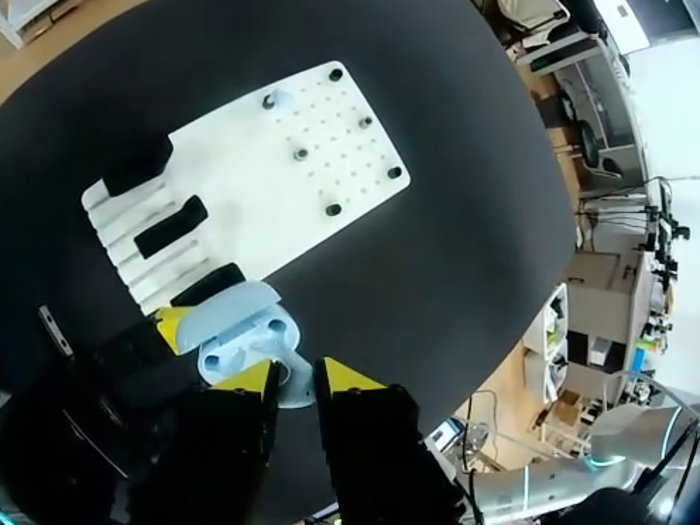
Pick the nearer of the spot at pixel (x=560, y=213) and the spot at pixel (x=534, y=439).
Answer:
the spot at pixel (x=560, y=213)
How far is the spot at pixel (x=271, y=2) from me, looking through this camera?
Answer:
approx. 24 cm
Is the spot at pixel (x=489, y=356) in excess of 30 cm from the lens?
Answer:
yes
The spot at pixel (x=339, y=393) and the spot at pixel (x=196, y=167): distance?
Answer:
approx. 23 cm
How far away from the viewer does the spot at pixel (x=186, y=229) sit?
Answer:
approx. 21 cm
